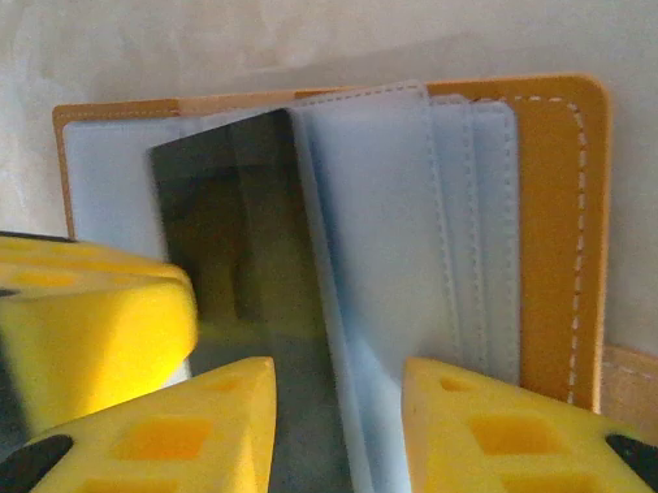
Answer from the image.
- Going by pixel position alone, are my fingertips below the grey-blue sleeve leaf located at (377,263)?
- Yes.
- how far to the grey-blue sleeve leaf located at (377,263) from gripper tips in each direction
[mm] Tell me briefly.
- Travel 7 millimeters to the right, 20 millimeters up and 9 millimeters forward.
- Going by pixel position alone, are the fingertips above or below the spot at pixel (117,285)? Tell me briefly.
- In the 2D image, the fingertips are below the spot at pixel (117,285).
